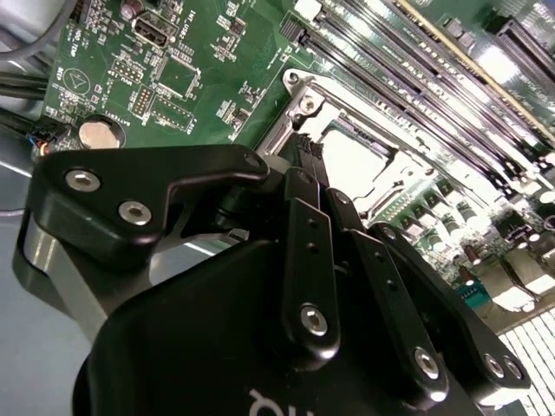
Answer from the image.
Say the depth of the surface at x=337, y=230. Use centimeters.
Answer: About 11.3 centimetres.
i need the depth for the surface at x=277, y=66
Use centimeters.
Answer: About 15.8 centimetres.
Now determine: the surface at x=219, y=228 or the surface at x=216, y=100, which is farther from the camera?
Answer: The surface at x=216, y=100.
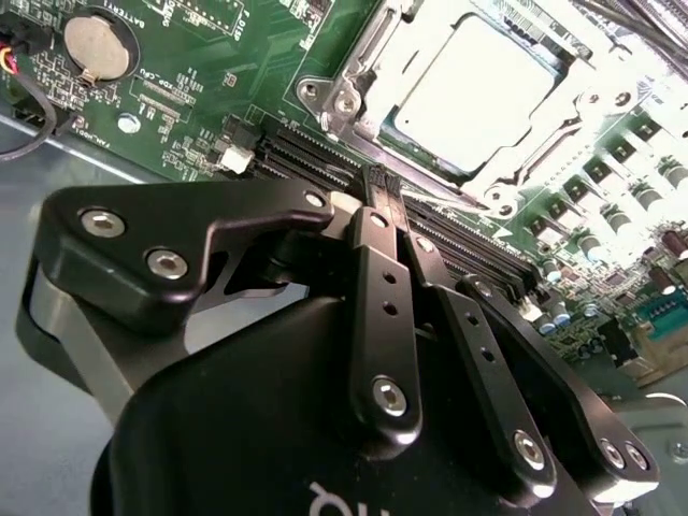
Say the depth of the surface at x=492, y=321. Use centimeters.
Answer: About 11.6 centimetres.
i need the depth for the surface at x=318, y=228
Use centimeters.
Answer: About 11.5 centimetres.
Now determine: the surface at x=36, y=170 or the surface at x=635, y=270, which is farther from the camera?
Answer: The surface at x=635, y=270.
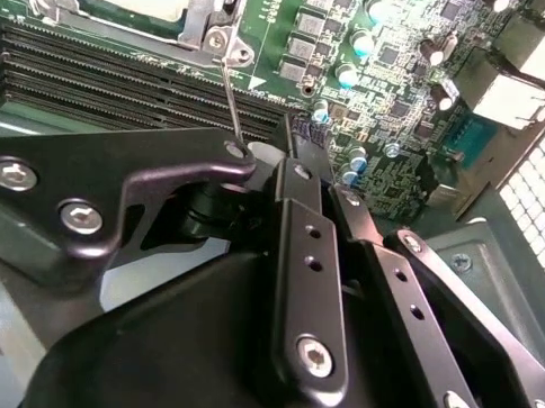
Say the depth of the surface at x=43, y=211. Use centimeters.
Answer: About 7.0 centimetres.
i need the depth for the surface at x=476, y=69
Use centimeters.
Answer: About 18.5 centimetres.
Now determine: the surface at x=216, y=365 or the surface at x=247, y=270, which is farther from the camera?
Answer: The surface at x=247, y=270.
